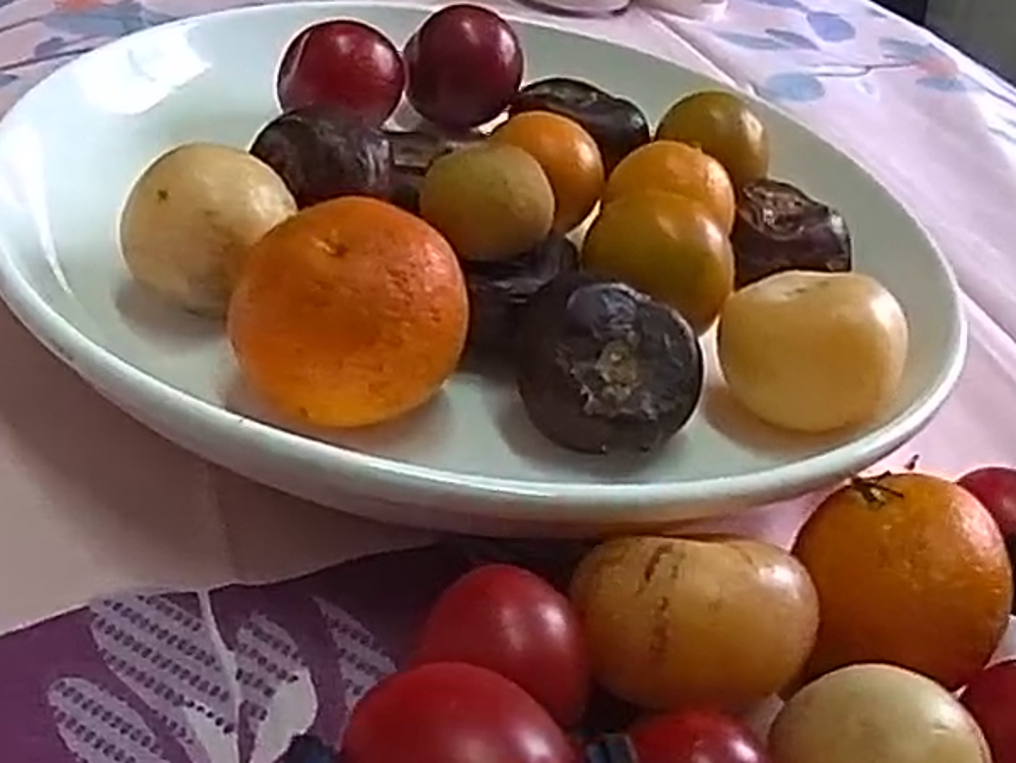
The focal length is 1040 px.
Suppose the image were accidentally flipped left-to-right. On which side of centre would the white plate at [136, 90] then be, left or right?
Answer: Right
To push the orange at [352, 303] out of the shot without it ever being centred, should the camera turn right or left?
Answer: Right
